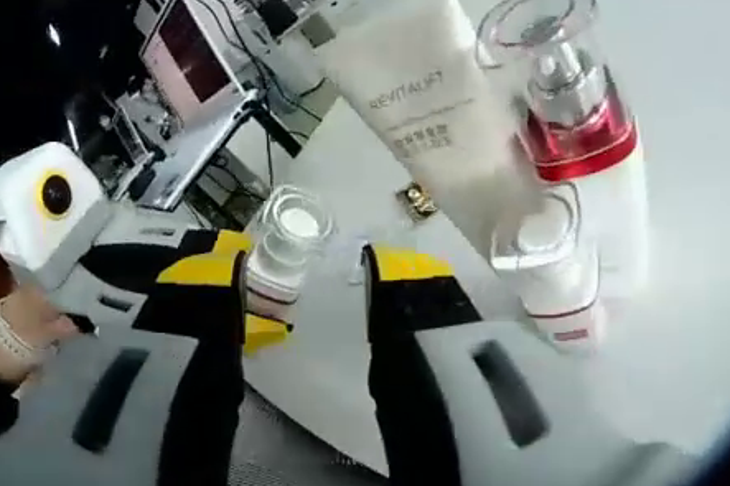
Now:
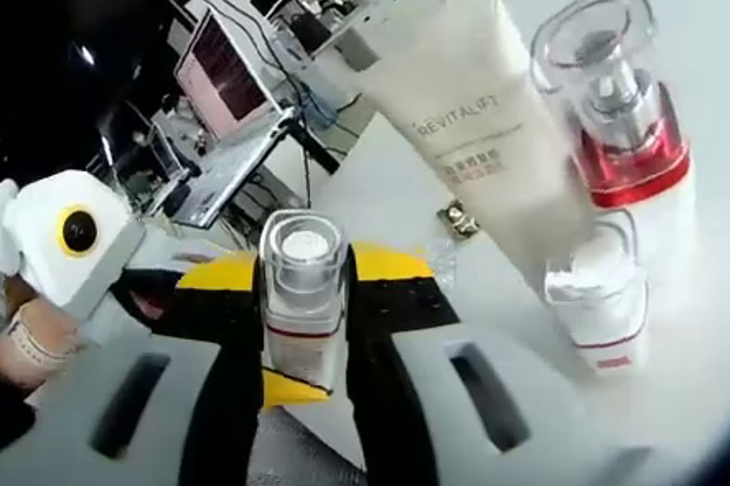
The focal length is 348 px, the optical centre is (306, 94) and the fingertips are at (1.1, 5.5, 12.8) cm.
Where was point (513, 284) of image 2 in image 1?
[468, 257]
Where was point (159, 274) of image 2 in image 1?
[128, 247]
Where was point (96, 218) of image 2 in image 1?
[71, 184]
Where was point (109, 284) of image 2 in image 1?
[79, 255]
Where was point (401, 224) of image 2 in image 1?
[361, 205]
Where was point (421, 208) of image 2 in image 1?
[380, 189]
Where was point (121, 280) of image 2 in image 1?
[90, 254]
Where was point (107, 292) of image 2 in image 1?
[78, 263]
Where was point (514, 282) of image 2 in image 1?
[469, 255]
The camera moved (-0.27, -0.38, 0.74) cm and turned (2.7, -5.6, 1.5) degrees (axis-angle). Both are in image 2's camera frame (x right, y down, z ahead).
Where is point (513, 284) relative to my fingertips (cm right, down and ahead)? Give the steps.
Same point in image 1: (468, 257)
Lens distortion: too large to triangulate
Depth: about 17.7 cm
Right of the camera: about 13.9 cm
Down from the camera: about 12.8 cm
From the fingertips = (right, down, depth) - fingertips = (13.9, 12.8, 17.7) - (1.1, 5.5, 12.8) = (12.8, 7.3, 4.9) cm
Between the fingers? no
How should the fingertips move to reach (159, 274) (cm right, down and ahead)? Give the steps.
Same point in image 1: (128, 247)
Lens distortion: too large to triangulate
Depth: about 16.4 cm
Right of the camera: about -8.3 cm
Down from the camera: about 10.2 cm
From the fingertips = (right, down, depth) - fingertips = (-8.3, 10.2, 16.4) - (1.1, 5.5, 12.8) = (-9.4, 4.7, 3.6) cm
Between the fingers? no
